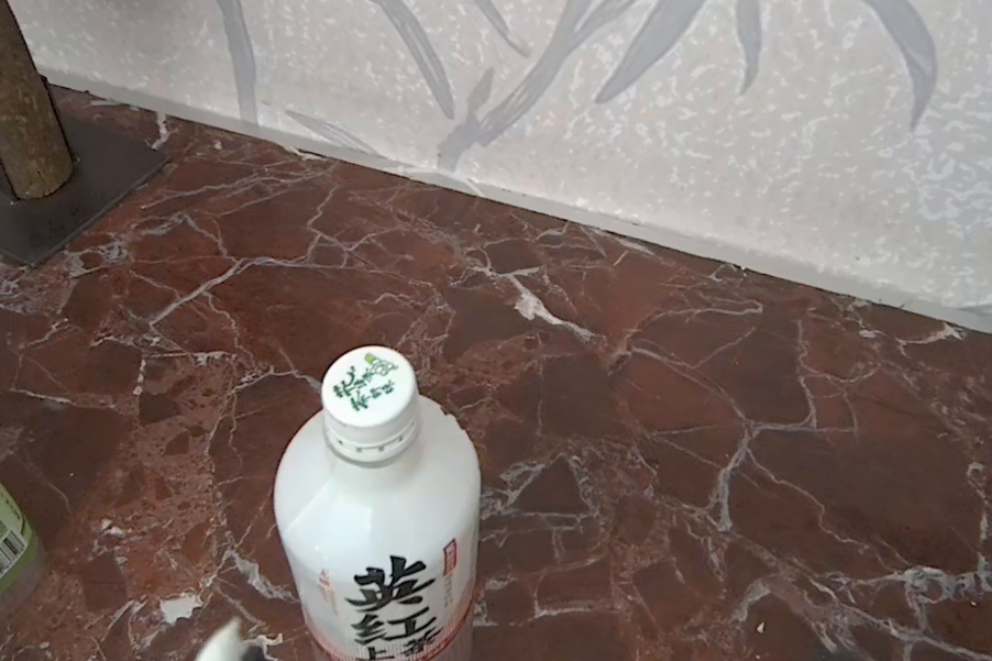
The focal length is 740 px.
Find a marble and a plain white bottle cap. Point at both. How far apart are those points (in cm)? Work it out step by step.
Marble: pixel (778, 469), depth ≈ 49.7 cm
Plain white bottle cap: pixel (367, 392), depth ≈ 23.7 cm
Offset across the image ≈ 23.7 cm
Depth offset = 49.7 - 23.7 = 26.0 cm
Total distance = √(offset across the image² + depth offset²) = √(23.7² + 26.0²) = 35.2 cm
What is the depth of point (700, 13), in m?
0.549
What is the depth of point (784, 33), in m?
0.541
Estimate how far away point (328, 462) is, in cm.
25.4
